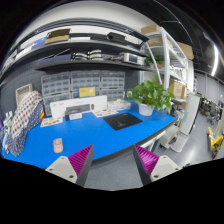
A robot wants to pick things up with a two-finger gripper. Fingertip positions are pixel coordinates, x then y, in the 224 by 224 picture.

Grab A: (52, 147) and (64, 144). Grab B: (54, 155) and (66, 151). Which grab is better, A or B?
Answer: A

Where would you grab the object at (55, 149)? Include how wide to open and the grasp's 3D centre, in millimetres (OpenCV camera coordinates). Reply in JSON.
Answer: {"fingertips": [[51, 147], [65, 144]], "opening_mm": 87, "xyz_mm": [-280, 178, 366]}

